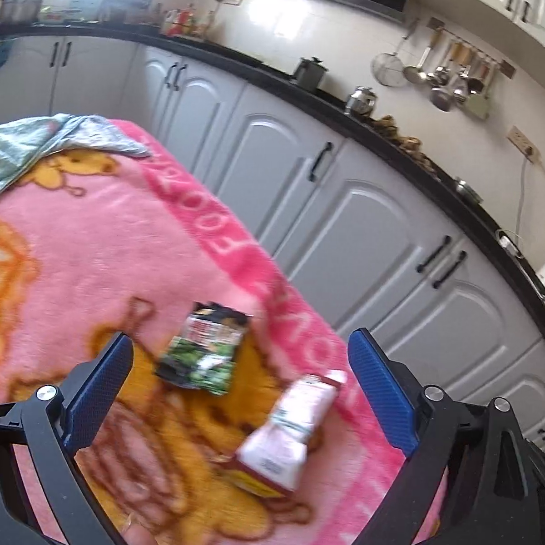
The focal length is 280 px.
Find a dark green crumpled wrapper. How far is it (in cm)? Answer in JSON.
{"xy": [203, 357], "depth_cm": 19.3}
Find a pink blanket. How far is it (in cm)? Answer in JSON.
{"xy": [128, 245], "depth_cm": 26.0}
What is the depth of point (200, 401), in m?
0.178
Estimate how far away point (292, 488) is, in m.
0.131
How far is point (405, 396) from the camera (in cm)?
6.7
